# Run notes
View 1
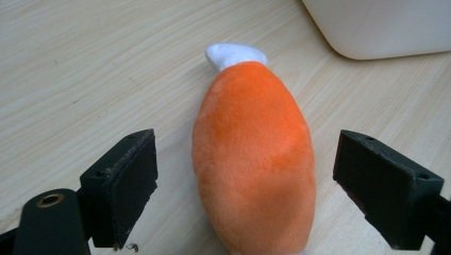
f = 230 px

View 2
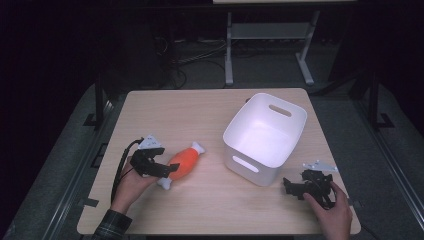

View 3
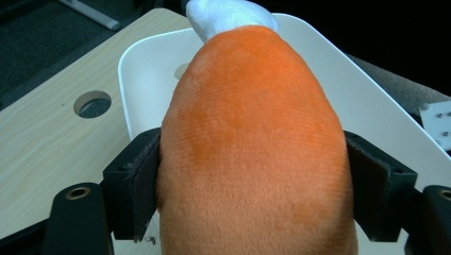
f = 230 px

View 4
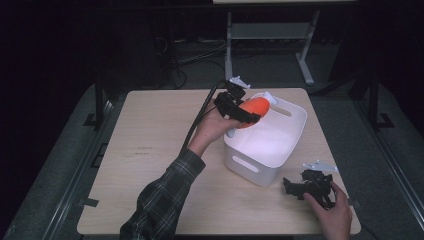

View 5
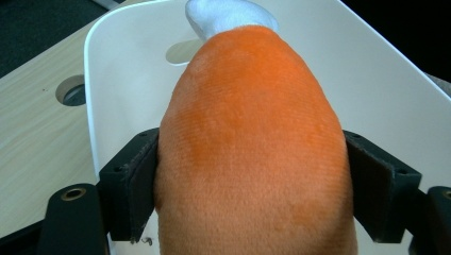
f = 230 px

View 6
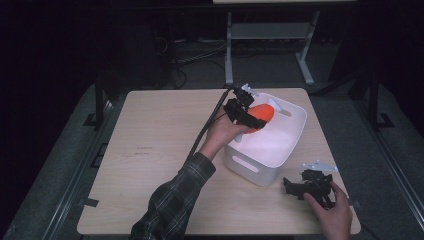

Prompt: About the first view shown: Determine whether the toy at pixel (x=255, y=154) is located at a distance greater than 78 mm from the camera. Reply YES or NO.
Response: YES.

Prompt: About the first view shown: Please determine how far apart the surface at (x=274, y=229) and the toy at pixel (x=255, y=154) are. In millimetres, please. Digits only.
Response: 38

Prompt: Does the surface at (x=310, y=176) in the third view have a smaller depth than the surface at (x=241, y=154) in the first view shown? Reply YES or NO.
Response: YES.

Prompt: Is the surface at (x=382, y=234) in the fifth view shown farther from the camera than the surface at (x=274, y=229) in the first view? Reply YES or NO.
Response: NO.

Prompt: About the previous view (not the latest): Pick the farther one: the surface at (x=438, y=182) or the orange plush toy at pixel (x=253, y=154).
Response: surface at (x=438, y=182)

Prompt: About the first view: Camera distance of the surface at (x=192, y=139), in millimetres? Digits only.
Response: 150

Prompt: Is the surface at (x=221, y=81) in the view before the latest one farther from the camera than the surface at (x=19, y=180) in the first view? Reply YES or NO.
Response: NO.

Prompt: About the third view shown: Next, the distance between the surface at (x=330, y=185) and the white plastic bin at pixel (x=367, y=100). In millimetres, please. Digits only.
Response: 171

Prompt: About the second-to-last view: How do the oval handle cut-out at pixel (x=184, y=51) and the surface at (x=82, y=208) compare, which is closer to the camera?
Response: surface at (x=82, y=208)

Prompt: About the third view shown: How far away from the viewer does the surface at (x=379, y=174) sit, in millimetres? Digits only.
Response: 67

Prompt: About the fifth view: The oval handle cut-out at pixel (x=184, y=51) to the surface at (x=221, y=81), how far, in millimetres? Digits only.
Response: 278

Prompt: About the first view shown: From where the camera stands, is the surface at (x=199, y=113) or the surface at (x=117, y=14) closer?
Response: surface at (x=199, y=113)

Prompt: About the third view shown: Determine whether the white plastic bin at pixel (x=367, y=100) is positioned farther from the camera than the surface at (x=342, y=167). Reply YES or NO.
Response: YES.

